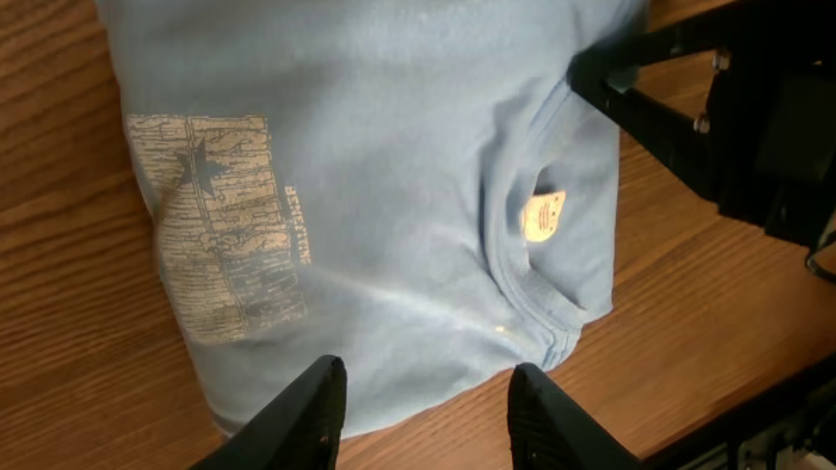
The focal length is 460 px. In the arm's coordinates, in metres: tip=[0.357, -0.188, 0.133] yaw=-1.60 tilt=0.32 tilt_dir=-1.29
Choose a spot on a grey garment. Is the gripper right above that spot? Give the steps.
Grey garment: pixel (359, 118)
Going straight down, the gripper lands at: (355, 219)
Offset right in the picture: about 0.004 m
Offset up in the picture: about 0.040 m
Picture right, in the arm's axes = (cos(yaw), sin(yaw)) = (cos(-1.60), sin(-1.60)) = (-0.029, -1.000)
Picture up, in the arm's axes = (-sin(yaw), cos(yaw)) = (1.000, -0.029)
Move = offset right * picture right + offset up * picture up = 0.004 * (-0.029, -1.000) + 0.040 * (1.000, -0.029) = (0.040, -0.005) m
Goal = tip + move = (0.357, -0.188) + (0.040, -0.005) = (0.397, -0.193) m
Length of the move = sqrt(0.040^2 + (-0.005)^2) = 0.040 m
Lined up (within 0.02 m)? 0.040 >= 0.02, so no
